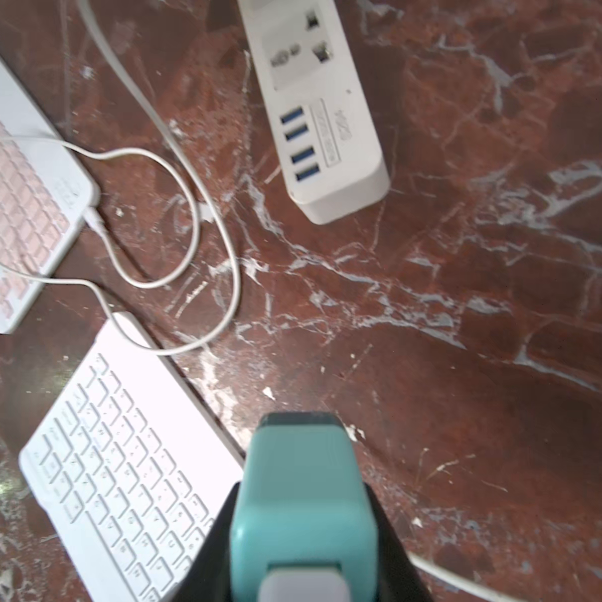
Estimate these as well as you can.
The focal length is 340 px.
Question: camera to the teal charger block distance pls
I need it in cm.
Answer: 5.9 cm.

